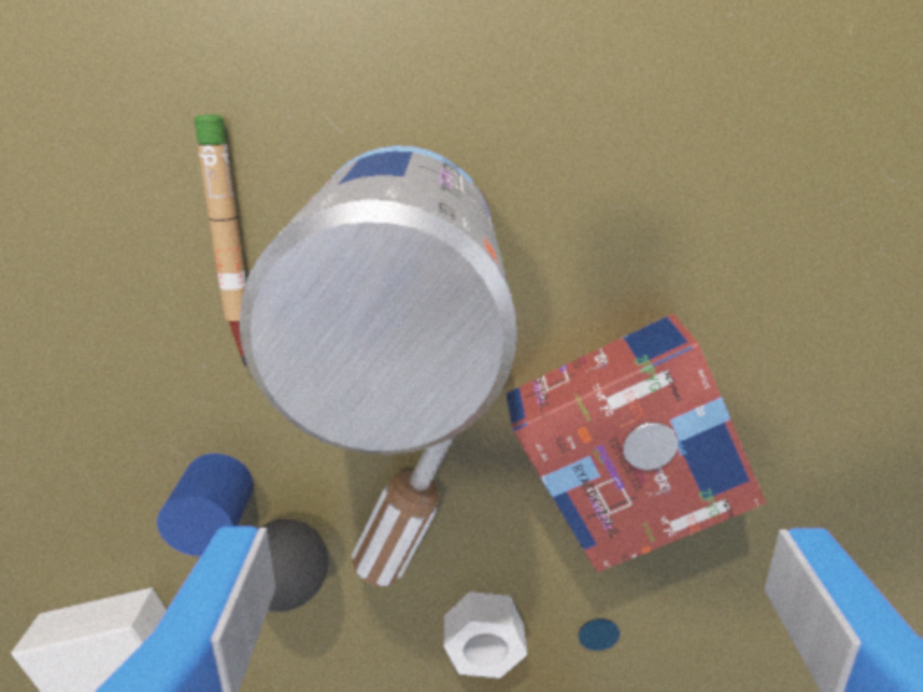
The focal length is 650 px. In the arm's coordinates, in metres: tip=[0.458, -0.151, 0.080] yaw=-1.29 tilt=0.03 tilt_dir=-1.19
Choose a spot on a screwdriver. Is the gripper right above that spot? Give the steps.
Screwdriver: at (399, 519)
Going straight down, the gripper lands at: (497, 393)
Error right in the picture ≈ -0.037 m
Error up in the picture ≈ -0.111 m
Picture right, in the arm's axes = (cos(yaw), sin(yaw)) = (cos(-1.29), sin(-1.29)) = (0.277, -0.961)
Picture up, in the arm's axes = (-sin(yaw), cos(yaw)) = (0.961, 0.277)
Move = error right * picture right + error up * picture up = -0.037 * (0.277, -0.961) + (-0.111) * (0.961, 0.277) = (-0.117, 0.005) m
Goal = tip + move = (0.458, -0.151) + (-0.117, 0.005) = (0.341, -0.146) m
Length of the move = sqrt((-0.117)^2 + 0.005^2) = 0.117 m
Lined up (within 0.02 m)? 0.117 >= 0.02, so no
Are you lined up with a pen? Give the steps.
Pen: at (222, 218)
Going straight down, the gripper lands at: (497, 393)
Error right in the picture ≈ -0.103 m
Error up in the picture ≈ 0.026 m
Picture right, in the arm's axes = (cos(yaw), sin(yaw)) = (cos(-1.29), sin(-1.29)) = (0.277, -0.961)
Picture up, in the arm's axes = (-sin(yaw), cos(yaw)) = (0.961, 0.277)
Move = error right * picture right + error up * picture up = -0.103 * (0.277, -0.961) + 0.026 * (0.961, 0.277) = (-0.004, 0.106) m
Goal = tip + move = (0.458, -0.151) + (-0.004, 0.106) = (0.454, -0.045) m
Length of the move = sqrt((-0.004)^2 + 0.106^2) = 0.106 m
Lined up (within 0.02 m)? 0.106 >= 0.02, so no
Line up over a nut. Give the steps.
Nut: at (484, 647)
Going straight down, the gripper lands at: (497, 393)
Error right in the picture ≈ 0.004 m
Error up in the picture ≈ -0.213 m
Picture right, in the arm's axes = (cos(yaw), sin(yaw)) = (cos(-1.29), sin(-1.29)) = (0.277, -0.961)
Picture up, in the arm's axes = (-sin(yaw), cos(yaw)) = (0.961, 0.277)
Move = error right * picture right + error up * picture up = 0.004 * (0.277, -0.961) + (-0.213) * (0.961, 0.277) = (-0.204, -0.063) m
Goal = tip + move = (0.458, -0.151) + (-0.204, -0.063) = (0.254, -0.214) m
Length of the move = sqrt((-0.204)^2 + (-0.063)^2) = 0.214 m
Lined up before the move (within 0.02 m)? 0.214 >= 0.02, so no
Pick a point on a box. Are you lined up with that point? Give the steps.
Box: at (594, 429)
Going straight down, the gripper lands at: (497, 393)
Error right in the picture ≈ 0.047 m
Error up in the picture ≈ -0.058 m
Picture right, in the arm's axes = (cos(yaw), sin(yaw)) = (cos(-1.29), sin(-1.29)) = (0.277, -0.961)
Picture up, in the arm's axes = (-sin(yaw), cos(yaw)) = (0.961, 0.277)
Move = error right * picture right + error up * picture up = 0.047 * (0.277, -0.961) + (-0.058) * (0.961, 0.277) = (-0.043, -0.061) m
Goal = tip + move = (0.458, -0.151) + (-0.043, -0.061) = (0.415, -0.212) m
Length of the move = sqrt((-0.043)^2 + (-0.061)^2) = 0.075 m
Lined up (within 0.02 m)? 0.075 >= 0.02, so no
